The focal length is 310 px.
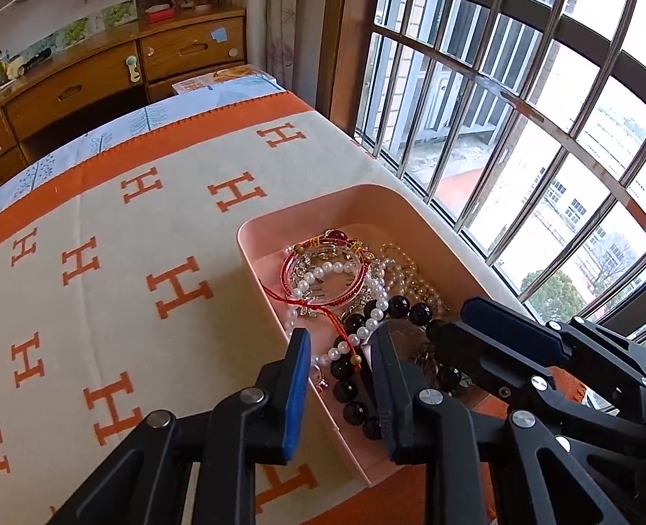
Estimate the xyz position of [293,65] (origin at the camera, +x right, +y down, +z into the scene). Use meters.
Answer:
(-0.110, -0.682, 0.907)

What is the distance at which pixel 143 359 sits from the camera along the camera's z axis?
0.611 feet

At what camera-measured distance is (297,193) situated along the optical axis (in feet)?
0.95

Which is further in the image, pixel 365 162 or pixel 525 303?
pixel 525 303

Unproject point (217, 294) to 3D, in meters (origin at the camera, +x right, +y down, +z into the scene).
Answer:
(-0.080, 0.024, 0.222)

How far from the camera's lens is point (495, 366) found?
10.1 centimetres

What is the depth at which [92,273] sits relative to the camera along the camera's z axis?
22.0 centimetres

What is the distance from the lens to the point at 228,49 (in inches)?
30.37

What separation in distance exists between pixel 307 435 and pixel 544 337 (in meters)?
0.14

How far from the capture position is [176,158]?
12.35 inches

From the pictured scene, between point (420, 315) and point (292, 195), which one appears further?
point (292, 195)

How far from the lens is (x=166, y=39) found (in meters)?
0.64

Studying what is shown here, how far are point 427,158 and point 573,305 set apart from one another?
527mm

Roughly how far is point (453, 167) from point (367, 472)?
2.306ft

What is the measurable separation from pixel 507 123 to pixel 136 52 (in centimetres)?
98.3

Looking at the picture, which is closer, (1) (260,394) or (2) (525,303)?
(1) (260,394)

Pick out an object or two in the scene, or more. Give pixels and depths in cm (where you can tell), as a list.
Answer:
- pink tray (338, 202): 23.5 cm
- orange-and-cream blanket (88, 272): 22.0 cm
- barred window (563, 122)
- red cord bracelet (323, 267)

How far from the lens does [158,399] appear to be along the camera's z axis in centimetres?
17.1
